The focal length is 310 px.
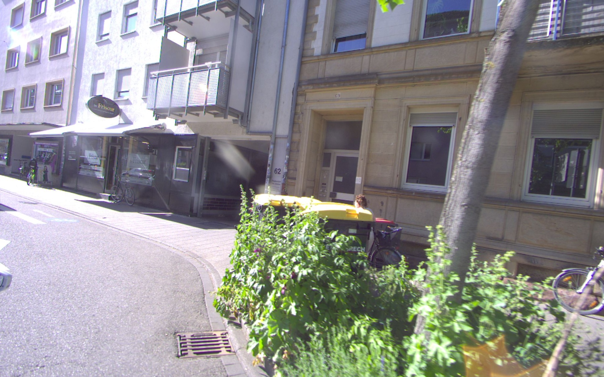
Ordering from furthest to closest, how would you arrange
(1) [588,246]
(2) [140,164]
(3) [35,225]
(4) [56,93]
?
(4) [56,93] → (2) [140,164] → (3) [35,225] → (1) [588,246]

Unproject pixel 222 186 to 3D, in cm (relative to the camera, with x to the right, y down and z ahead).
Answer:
(-311, -39, 1190)

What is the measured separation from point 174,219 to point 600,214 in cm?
1036

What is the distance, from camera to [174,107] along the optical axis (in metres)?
9.39

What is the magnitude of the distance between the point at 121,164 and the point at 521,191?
1398 centimetres

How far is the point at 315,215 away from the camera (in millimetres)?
3656

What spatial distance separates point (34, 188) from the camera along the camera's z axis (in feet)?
49.1

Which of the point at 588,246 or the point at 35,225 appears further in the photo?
the point at 35,225

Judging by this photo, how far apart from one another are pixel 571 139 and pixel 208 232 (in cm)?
828

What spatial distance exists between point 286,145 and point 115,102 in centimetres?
960

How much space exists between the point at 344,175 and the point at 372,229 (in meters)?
4.60

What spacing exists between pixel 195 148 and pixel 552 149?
1205cm

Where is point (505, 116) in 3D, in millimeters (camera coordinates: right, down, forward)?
(1335, -513, 2047)

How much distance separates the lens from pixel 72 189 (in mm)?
15553

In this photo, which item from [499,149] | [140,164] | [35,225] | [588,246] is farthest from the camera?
[140,164]

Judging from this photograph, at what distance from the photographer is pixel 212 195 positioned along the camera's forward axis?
1152 cm

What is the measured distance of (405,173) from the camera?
281 inches

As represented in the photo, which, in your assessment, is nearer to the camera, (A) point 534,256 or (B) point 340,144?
(A) point 534,256

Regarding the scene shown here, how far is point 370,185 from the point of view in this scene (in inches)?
291

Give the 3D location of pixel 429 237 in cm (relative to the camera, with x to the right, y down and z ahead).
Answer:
(267, 83, 660)

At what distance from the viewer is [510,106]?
205cm

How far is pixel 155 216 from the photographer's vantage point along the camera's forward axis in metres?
10.3
